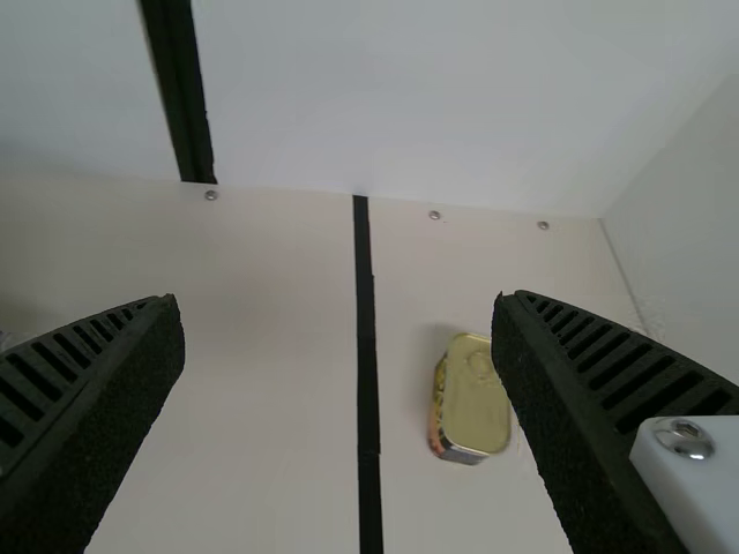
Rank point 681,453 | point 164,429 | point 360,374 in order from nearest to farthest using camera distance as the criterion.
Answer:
1. point 681,453
2. point 164,429
3. point 360,374

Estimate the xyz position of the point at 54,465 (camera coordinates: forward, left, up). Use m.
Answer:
(0.064, 0.045, -0.027)

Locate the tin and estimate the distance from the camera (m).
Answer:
[472,397], 0.368 m

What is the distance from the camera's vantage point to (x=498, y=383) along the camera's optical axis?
1.238 ft

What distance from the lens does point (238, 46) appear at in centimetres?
38.6

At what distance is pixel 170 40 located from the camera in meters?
0.378

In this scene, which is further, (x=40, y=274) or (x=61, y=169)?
(x=61, y=169)

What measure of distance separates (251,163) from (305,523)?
35.5 cm

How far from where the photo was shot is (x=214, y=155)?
48.2 cm

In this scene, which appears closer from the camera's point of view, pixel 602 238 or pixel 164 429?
pixel 164 429

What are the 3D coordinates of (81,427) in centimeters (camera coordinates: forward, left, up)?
(7.1, 4.5, -2.4)

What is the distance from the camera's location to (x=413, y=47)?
39.4cm

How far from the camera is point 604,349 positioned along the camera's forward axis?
0.284 ft

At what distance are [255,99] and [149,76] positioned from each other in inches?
3.71

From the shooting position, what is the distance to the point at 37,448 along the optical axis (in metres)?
0.065

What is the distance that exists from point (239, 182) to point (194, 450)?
293 millimetres

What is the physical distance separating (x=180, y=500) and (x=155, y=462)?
0.117 feet

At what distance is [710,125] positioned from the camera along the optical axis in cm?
43.7
